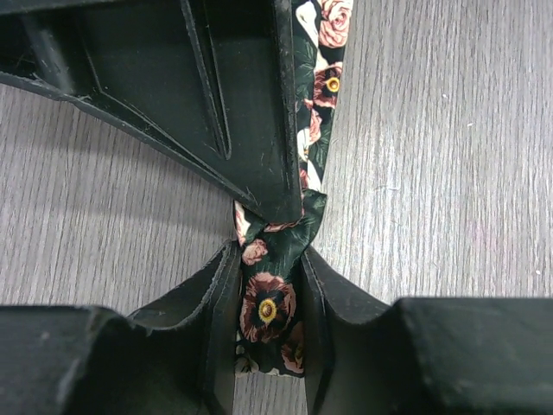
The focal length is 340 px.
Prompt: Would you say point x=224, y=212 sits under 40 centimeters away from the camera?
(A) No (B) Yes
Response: (B)

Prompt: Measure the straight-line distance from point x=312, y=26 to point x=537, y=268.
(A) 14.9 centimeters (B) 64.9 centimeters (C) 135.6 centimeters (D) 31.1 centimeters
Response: (A)

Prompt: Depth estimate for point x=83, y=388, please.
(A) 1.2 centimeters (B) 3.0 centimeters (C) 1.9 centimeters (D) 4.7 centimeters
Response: (B)

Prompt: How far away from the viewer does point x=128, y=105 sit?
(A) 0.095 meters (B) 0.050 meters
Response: (A)

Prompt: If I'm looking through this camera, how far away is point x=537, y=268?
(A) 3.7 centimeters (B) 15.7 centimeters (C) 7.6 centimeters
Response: (B)

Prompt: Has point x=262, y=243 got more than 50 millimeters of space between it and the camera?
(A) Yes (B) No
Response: (A)

